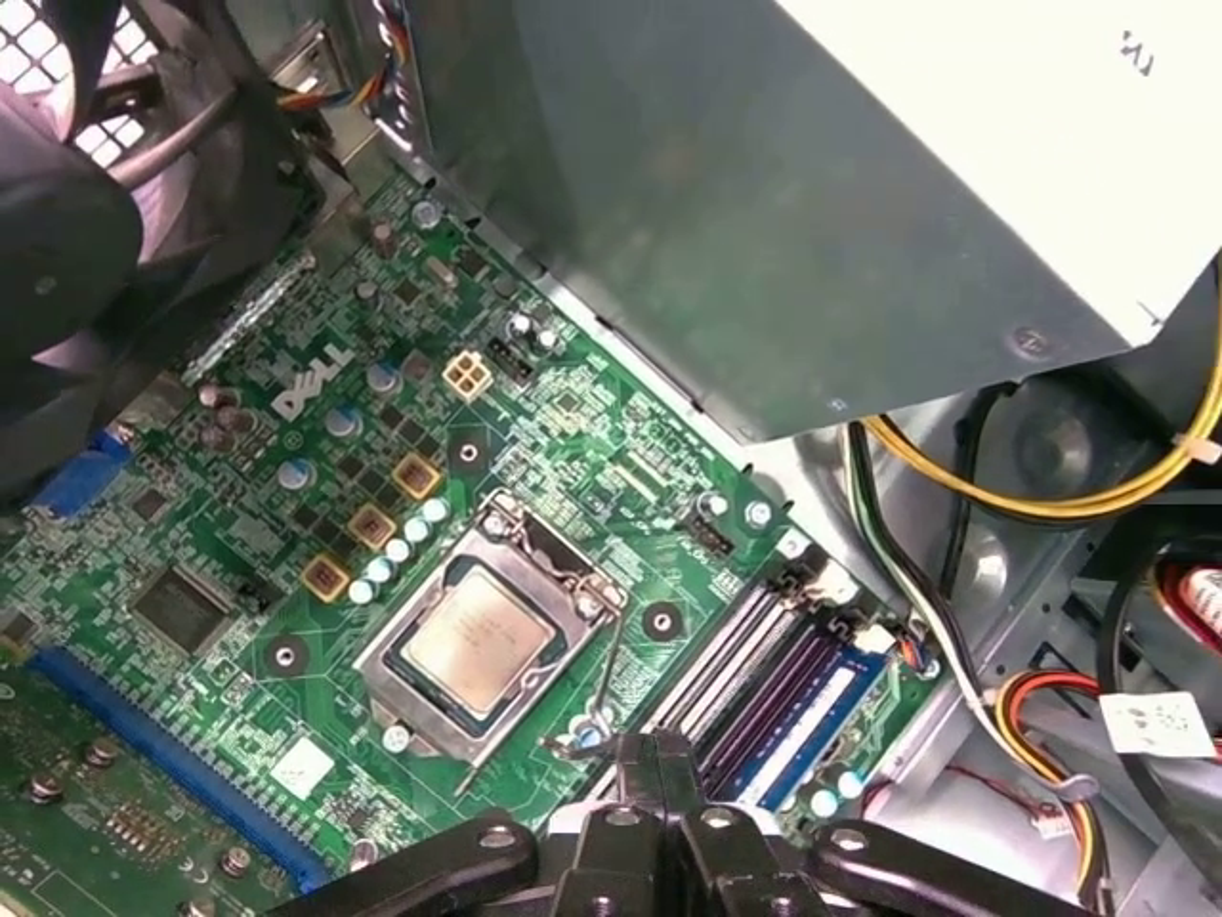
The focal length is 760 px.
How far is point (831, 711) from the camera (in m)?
0.203
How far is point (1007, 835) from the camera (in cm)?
24.9
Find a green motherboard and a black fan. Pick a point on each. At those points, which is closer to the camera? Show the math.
Green motherboard: at (413, 434), depth: about 21.7 cm
Black fan: at (125, 258), depth: about 12.6 cm
Depths: 12.6 < 21.7
Closer to the camera: black fan
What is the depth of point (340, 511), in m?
0.213
